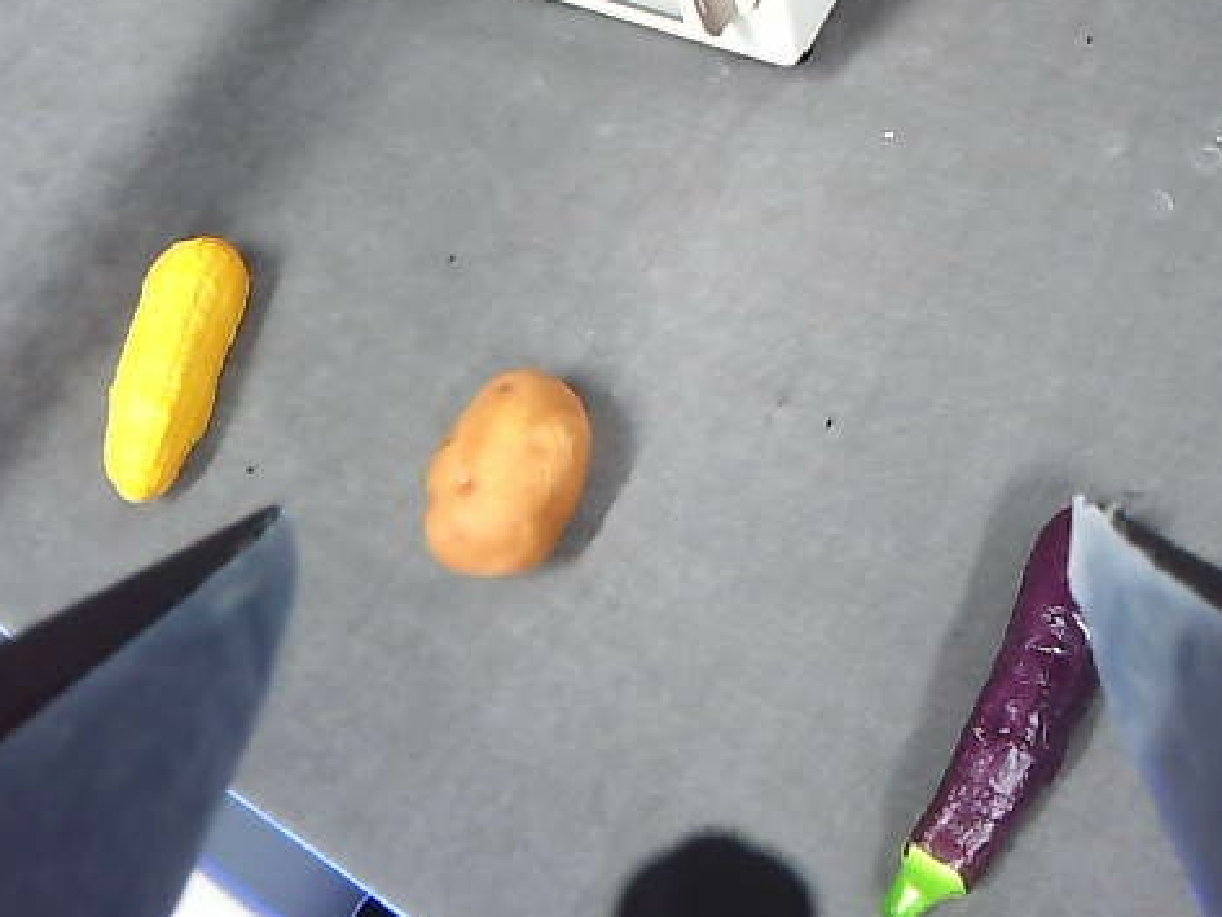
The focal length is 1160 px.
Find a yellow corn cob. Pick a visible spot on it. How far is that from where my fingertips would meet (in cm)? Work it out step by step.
Where the fingertips would meet: at (698, 535), depth ≈ 13.4 cm
Yellow corn cob: at (177, 366), depth ≈ 55.6 cm
Forward = object depth − fingertip depth = 55.6 − 13.4 = 42.2 cm
Right of the fingertips ≈ -24.7 cm
Down from the fingertips ≈ 0.1 cm
Distance = √(forward² + right² + down²) = √(42.2² + (-24.7)² + 0.1²) = 48.9 cm
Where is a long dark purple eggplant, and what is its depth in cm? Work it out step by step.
Pixel: (1016, 716)
Opposite edges: (975, 711), (1065, 750)
Apparent span = √((1065 − 975)² + (750 − 711)²) = 98 px
Real span ≈ 3.5 cm
Depth = focal length × real span ÷ apparent span = 1160 × 3.5 ÷ 98 = 41.4 cm
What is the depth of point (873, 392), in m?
0.52
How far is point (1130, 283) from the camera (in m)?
0.52
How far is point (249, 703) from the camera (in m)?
0.10
